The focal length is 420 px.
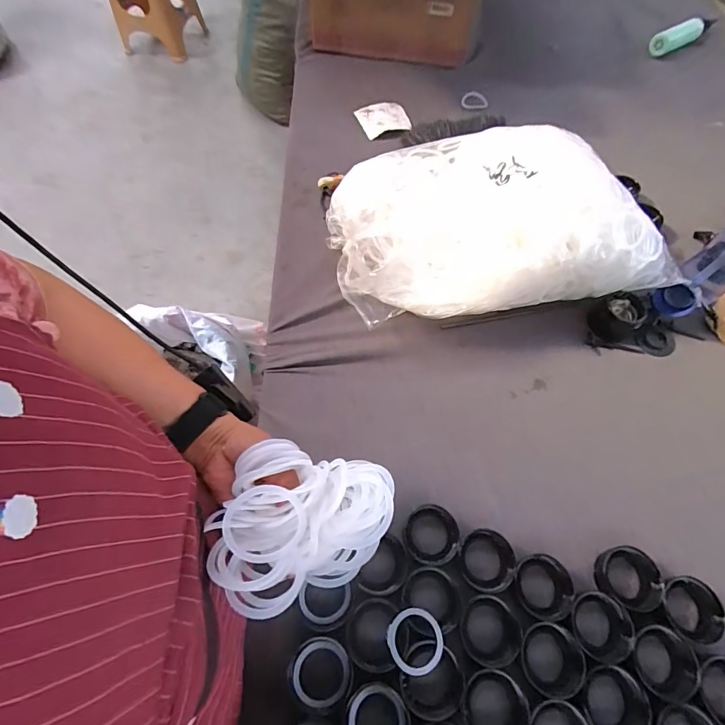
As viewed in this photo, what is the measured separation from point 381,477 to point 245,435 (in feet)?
0.435

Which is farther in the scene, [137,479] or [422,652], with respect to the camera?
[422,652]

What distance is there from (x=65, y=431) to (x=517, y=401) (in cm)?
57.0

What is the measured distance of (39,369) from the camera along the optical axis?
0.661ft

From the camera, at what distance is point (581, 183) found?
58.6 cm

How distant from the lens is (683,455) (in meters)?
0.631

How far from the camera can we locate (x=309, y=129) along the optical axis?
3.472 ft

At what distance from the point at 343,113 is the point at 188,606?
1061 mm

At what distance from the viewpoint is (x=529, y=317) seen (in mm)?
687

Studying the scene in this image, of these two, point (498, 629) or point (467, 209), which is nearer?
point (498, 629)

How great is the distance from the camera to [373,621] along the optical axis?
482 millimetres

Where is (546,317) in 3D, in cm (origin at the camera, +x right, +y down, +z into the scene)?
(30.4, -7.4, 69.0)

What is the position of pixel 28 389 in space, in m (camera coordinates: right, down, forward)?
(-0.154, 0.013, 0.193)

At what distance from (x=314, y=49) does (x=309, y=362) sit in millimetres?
1015

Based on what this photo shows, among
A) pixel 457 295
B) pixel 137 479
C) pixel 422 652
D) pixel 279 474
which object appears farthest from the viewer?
pixel 457 295

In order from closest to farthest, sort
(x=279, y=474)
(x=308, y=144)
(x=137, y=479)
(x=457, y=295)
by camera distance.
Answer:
(x=137, y=479)
(x=279, y=474)
(x=457, y=295)
(x=308, y=144)

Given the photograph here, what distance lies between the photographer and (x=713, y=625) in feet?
1.554

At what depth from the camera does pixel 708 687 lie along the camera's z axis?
47.5 centimetres

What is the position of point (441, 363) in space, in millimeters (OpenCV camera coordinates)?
(122, 2, 642)

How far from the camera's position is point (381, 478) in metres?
0.334

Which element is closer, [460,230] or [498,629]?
[498,629]

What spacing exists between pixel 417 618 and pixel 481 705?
0.120 meters

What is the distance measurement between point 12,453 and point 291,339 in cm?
48.7
